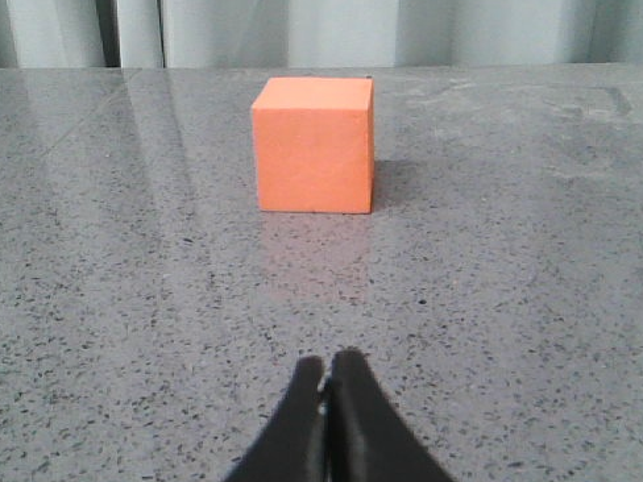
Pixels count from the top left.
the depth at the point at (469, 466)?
0.201 m
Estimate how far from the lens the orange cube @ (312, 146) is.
0.339 m
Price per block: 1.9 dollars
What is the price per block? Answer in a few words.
1.9 dollars
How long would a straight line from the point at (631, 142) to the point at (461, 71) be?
0.216 m
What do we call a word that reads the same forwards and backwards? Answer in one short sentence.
It is called a palindrome.
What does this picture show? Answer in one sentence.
It shows an orange block on a speckled grey surface, with a dark gripper in the foreground.
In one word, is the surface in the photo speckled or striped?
Speckled
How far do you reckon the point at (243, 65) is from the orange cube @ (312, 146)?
0.358 m
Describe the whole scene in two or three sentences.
A single bright orange block sits on a glossy, speckled grey surface, which shows a faint reflection of it. A pale, ridged backdrop runs along the top edge, and the blurry dark tips of a gripper poke in at the bottom centre.
